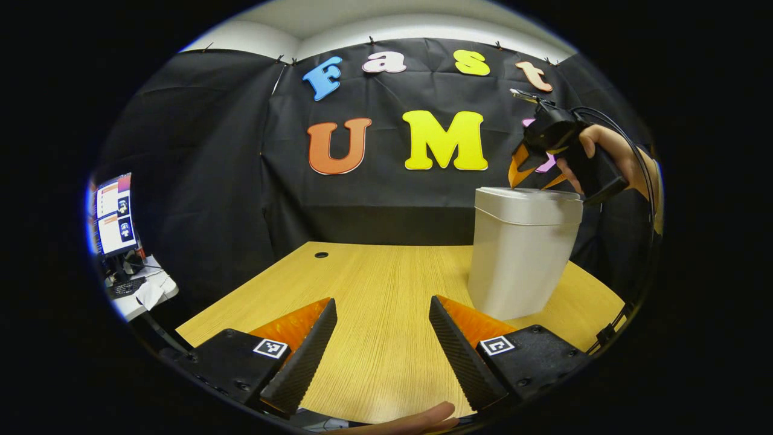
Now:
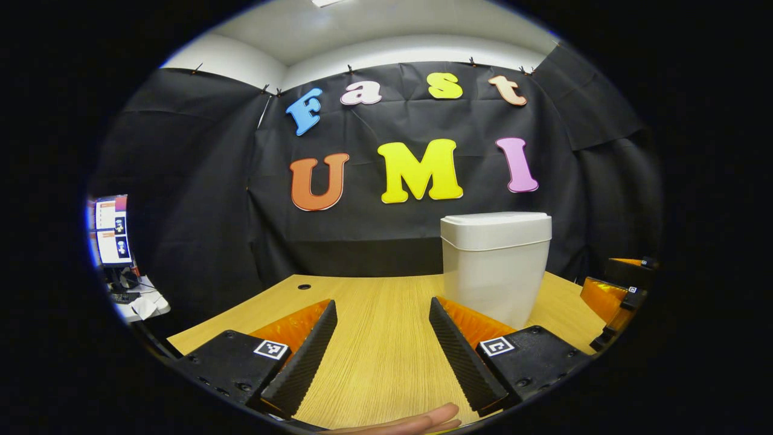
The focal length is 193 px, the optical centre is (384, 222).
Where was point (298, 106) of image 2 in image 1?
[315, 73]
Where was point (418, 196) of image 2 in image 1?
[442, 164]
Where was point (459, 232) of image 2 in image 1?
[504, 204]
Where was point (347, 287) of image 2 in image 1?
[366, 257]
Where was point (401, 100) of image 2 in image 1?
[427, 71]
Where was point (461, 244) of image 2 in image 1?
[504, 217]
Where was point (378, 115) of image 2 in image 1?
[403, 84]
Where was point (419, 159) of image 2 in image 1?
[445, 129]
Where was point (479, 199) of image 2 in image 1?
[503, 173]
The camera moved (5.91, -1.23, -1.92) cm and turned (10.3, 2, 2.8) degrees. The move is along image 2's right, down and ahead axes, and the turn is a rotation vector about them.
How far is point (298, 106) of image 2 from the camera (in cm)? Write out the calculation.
Match in image 1: (315, 73)
Lens distortion: too large to triangulate
Estimated depth ≈ 81.7 cm
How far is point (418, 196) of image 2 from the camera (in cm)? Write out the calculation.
Match in image 1: (442, 164)
Lens distortion: too large to triangulate
Estimated depth ≈ 77.8 cm
